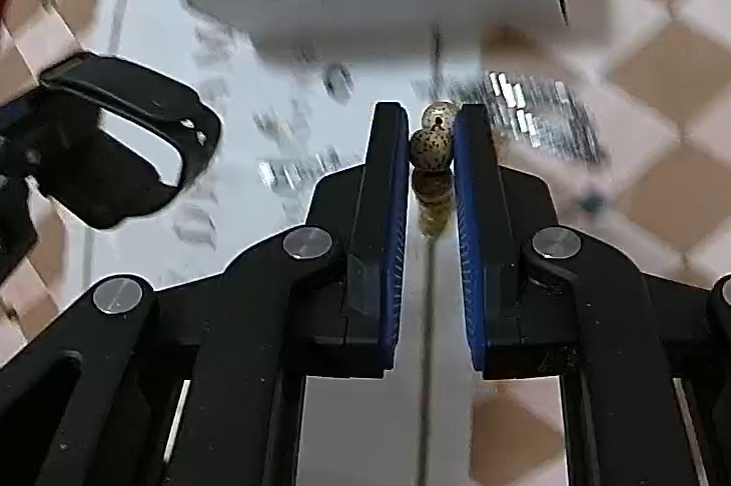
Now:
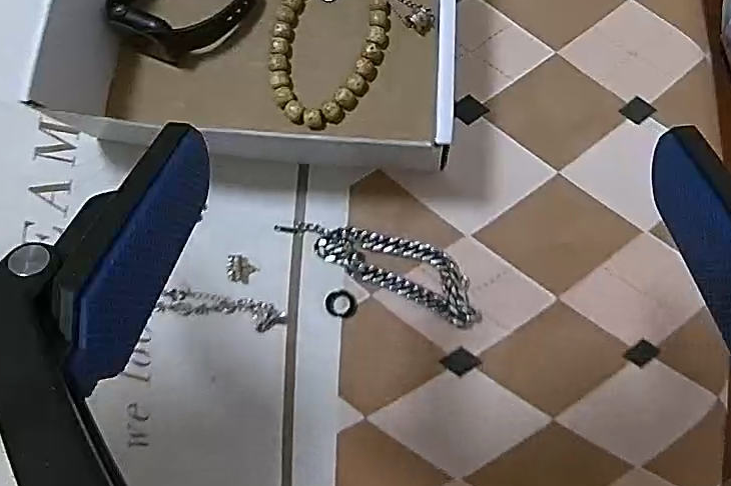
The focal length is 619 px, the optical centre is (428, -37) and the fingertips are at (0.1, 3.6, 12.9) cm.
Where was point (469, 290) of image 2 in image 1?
[596, 131]
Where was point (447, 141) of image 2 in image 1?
out of view
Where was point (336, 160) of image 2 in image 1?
[464, 14]
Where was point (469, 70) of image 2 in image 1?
out of view
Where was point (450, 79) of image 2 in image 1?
out of view
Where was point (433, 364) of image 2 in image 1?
[566, 203]
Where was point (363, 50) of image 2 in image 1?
out of view
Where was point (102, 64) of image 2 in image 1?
out of view
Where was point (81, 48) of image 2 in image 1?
out of view
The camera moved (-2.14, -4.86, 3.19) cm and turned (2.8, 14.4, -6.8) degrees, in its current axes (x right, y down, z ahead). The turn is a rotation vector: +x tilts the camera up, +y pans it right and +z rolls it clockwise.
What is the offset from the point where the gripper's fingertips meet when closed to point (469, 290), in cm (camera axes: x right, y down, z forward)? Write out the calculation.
Same point in image 1: (596, 131)
Lens distortion: too large to triangulate
Estimated depth ≈ 24.7 cm
Right of the camera ≈ 1.8 cm
Down from the camera ≈ 14.5 cm
Offset = (right, down, depth) - fingertips = (1.8, 14.5, 24.7) - (0.1, 3.6, 12.9) = (1.7, 10.9, 11.8) cm
If I closed now, would that point be between the fingertips? no
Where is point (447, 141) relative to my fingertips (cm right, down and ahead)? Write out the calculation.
Same point in image 1: out of view, so can't triangulate
Estimated depth ≈ 21.0 cm
Right of the camera ≈ 0.7 cm
Down from the camera ≈ 6.2 cm
Offset = (right, down, depth) - fingertips = (0.7, 6.2, 21.0) - (0.1, 3.6, 12.9) = (0.6, 2.6, 8.1) cm
If I closed now, would that point be between the fingertips? no
